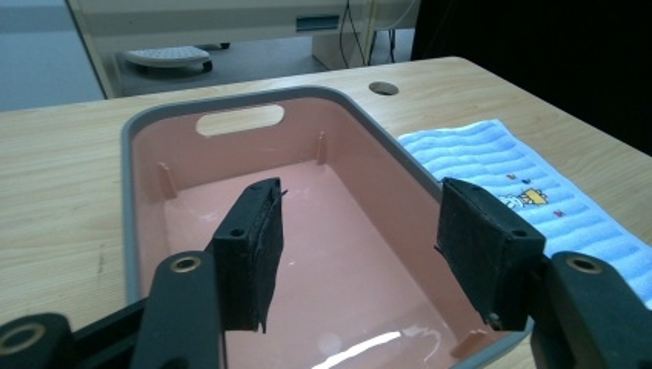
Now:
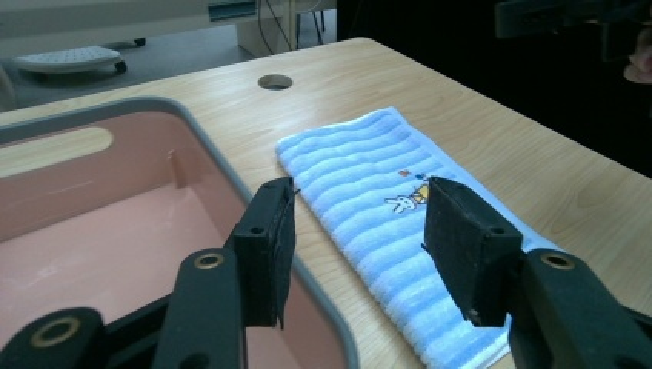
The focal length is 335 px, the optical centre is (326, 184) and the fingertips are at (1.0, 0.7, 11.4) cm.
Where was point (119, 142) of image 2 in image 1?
[286, 119]
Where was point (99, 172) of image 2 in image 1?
[265, 142]
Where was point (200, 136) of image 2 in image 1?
[369, 121]
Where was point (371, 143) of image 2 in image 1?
[478, 149]
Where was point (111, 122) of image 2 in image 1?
[286, 103]
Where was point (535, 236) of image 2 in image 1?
[643, 245]
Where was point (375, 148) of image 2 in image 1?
[484, 153]
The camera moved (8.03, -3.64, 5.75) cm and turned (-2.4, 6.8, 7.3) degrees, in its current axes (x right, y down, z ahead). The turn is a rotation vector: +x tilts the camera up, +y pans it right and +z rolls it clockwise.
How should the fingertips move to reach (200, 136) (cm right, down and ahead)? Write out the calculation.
Match in image 1: (369, 121)
Lens distortion: small
Without the rotation = (369, 121) rotated by (2.4, -6.8, -7.3) degrees = (320, 104)
Shift in x = 320 - 200 = 120 px
Pixels from centre = 320 - 326 = -6 px
Depth = (focal length * move right - pixels from centre * move ahead) / shift = (335 * 8.03 - (-6) * 5.75) / 120 = (2690.05 - (-34.5)) / 120 = 2724.55 / 120 = 22.7 cm
Right of the camera = (x - centre x) * depth / focal length = (200 - 326) * 22.7 / 335 = -8.5 cm
Down from the camera = (y - centre y) * depth / focal length = (136 - 184) * 22.7 / 335 = -3.3 cm
Offset = (right, down, depth) - fingertips = (-8.5, -3.3, 22.7) - (1.0, 0.7, 11.4) = (-9.5, -4.0, 11.3) cm
Between the fingers? no
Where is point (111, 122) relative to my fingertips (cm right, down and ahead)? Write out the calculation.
Match in image 1: (286, 103)
Lens distortion: small
Without the rotation = (286, 103) rotated by (2.4, -6.8, -7.3) degrees = (233, 94)
Shift in x = 233 - 111 = 122 px
Pixels from centre = 233 - 326 = -93 px
Depth = (focal length * move right - pixels from centre * move ahead) / shift = (335 * 8.03 - (-93) * 5.75) / 122 = (2690.05 - (-534.75)) / 122 = 3224.8 / 122 = 26.4 cm
Right of the camera ≈ -17.1 cm
Down from the camera ≈ -5.0 cm
Offset = (right, down, depth) - fingertips = (-17.1, -5.0, 26.4) - (1.0, 0.7, 11.4) = (-18.1, -5.7, 15.0) cm
Between the fingers? no
